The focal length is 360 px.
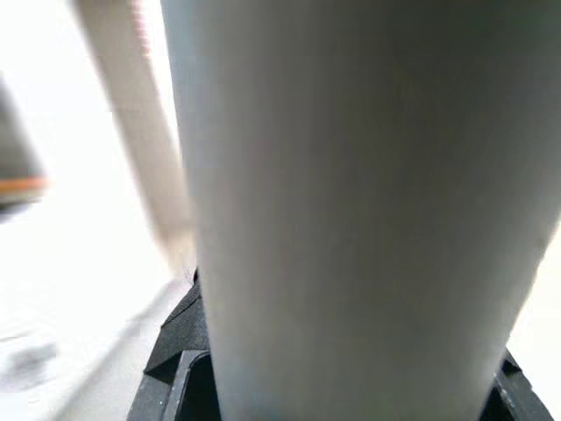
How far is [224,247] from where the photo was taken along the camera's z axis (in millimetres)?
53

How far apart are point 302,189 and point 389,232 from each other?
0.012 m

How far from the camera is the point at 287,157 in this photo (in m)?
0.044

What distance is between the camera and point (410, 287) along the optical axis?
4.8 cm

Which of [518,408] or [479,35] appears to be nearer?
[479,35]

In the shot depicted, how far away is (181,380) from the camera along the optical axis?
6.1 cm

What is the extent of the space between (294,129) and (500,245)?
32 mm

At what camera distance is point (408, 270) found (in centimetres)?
4.7

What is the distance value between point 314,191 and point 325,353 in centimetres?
2.6

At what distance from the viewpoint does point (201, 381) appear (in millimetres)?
62

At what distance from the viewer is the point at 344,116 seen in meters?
0.041

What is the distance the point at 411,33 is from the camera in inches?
1.51

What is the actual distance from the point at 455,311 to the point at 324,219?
2.4 cm

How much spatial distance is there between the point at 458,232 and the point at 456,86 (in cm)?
1.8

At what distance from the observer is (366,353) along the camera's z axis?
53 mm

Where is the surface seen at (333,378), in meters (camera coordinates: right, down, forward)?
(0.008, 0.027, 0.056)

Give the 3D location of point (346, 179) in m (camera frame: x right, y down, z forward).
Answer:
(0.008, -0.004, 0.043)

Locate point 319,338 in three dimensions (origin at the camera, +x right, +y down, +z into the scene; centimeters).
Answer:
(0.6, 1.9, 5.3)

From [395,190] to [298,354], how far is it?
0.097 feet

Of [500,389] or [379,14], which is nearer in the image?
[379,14]

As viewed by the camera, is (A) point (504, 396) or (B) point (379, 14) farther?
(A) point (504, 396)
